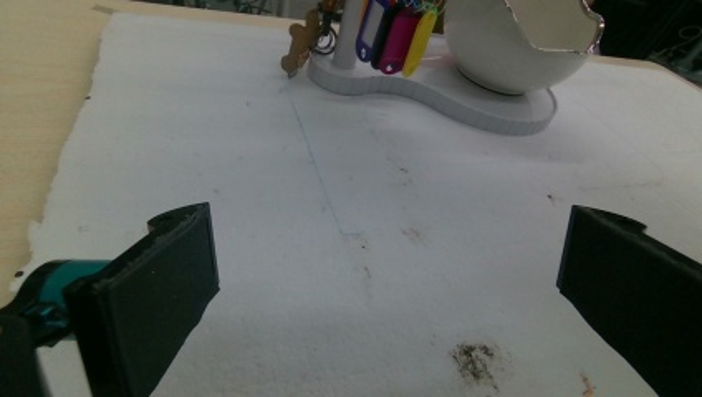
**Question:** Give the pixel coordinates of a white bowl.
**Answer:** (514, 42)

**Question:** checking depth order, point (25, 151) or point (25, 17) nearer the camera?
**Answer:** The nearer one is point (25, 151).

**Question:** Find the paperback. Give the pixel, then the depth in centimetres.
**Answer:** No paperback in view, so I can't say.

